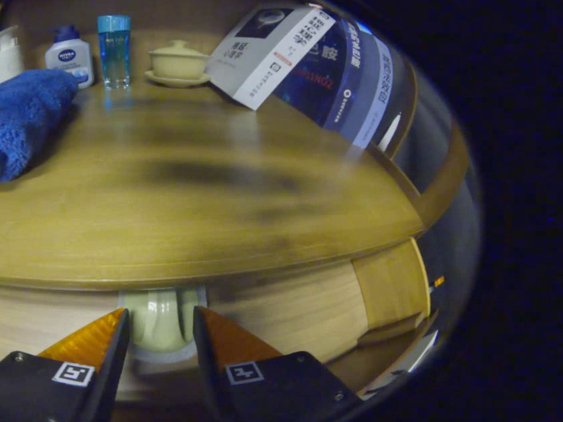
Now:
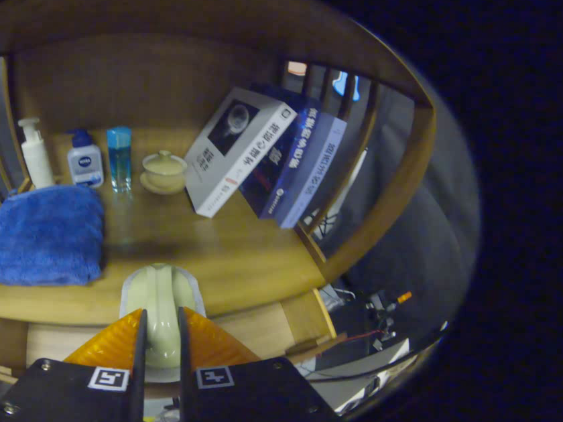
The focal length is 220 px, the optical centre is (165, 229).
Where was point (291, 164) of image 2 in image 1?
[353, 62]
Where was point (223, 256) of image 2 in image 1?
[292, 157]
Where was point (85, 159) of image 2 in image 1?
[67, 53]
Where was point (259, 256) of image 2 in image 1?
[344, 171]
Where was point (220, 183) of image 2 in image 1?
[266, 60]
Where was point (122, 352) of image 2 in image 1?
on the gripper
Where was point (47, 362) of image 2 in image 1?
on the gripper
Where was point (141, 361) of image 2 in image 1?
on the gripper
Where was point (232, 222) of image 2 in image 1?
[288, 124]
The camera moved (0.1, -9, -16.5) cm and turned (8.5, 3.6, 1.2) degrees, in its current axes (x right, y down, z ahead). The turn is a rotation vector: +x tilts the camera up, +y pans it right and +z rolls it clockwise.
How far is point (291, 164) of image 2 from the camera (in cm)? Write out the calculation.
Same point in image 1: (353, 62)
Lens distortion: too large to triangulate
Depth ≈ 29.0 cm
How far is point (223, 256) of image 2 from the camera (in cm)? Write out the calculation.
Same point in image 1: (292, 157)
Lens distortion: too large to triangulate
Depth ≈ 32.1 cm
